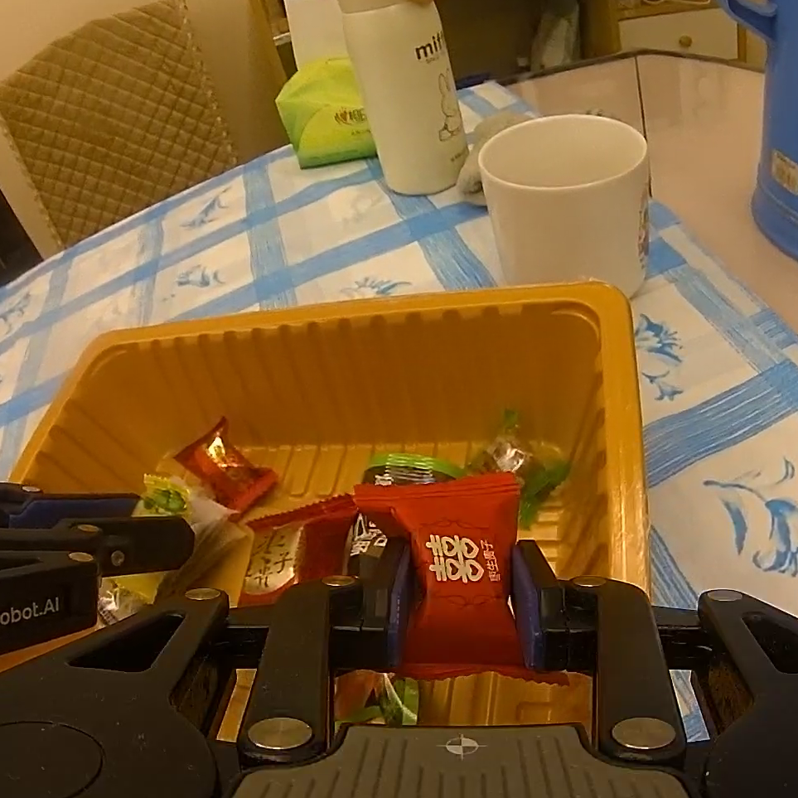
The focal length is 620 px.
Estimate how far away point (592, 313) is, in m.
0.229
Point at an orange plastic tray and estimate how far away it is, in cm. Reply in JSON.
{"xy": [317, 388], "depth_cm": 27.9}
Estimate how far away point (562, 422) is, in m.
0.256
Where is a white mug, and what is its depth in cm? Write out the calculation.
Pixel: (561, 159)
Endpoints: (486, 202), (647, 206)
Apparent size = √((647 - 486)² + (206 - 202)²) = 161 px
Physical size ≈ 7.8 cm
Depth = focal length × physical size / apparent size = 620 × 7.8 / 161 = 30.0 cm
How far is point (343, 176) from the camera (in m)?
0.501
